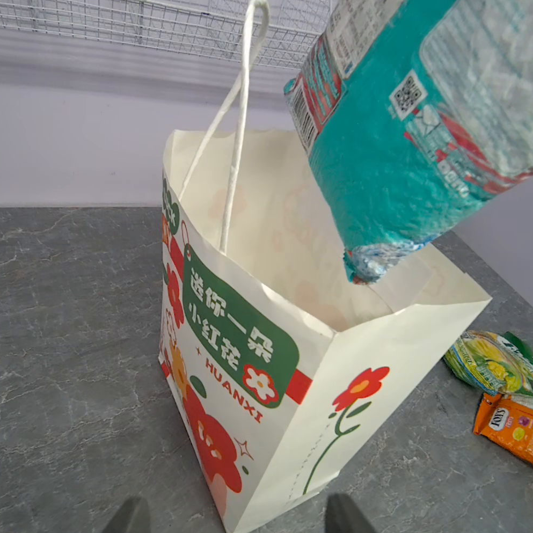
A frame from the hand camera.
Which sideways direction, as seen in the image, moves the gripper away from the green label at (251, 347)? left
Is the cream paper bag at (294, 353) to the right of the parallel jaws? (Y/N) Y
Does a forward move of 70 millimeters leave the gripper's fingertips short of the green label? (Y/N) Y
